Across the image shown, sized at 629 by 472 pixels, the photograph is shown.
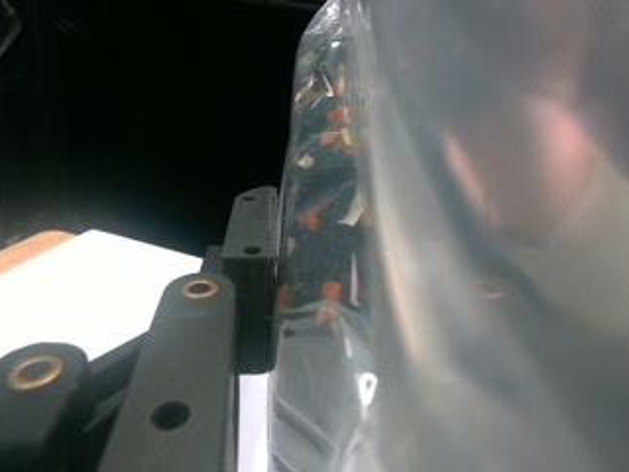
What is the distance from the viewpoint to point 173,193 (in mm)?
1341

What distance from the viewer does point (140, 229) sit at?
1.399 meters

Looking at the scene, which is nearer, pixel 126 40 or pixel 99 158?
pixel 126 40

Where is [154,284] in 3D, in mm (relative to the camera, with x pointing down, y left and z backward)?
(57, 191, -496)

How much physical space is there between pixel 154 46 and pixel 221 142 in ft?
1.084

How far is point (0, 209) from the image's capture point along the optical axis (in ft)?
4.139

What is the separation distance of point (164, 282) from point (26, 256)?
0.195 m

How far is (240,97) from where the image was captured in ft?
3.957

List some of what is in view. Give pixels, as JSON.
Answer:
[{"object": "bag", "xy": [333, 236]}]

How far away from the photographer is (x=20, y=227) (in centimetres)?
130.3

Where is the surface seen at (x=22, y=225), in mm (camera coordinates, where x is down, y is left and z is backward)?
(-35, 938, -1304)

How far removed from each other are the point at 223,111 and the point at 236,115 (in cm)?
4.4

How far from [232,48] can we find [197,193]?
44.3 cm

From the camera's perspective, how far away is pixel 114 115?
1278 mm

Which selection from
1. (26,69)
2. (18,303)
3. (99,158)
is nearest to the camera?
(18,303)

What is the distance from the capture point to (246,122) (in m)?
1.229

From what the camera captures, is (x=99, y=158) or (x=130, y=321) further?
(x=99, y=158)

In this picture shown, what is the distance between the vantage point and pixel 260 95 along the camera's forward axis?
1.195m
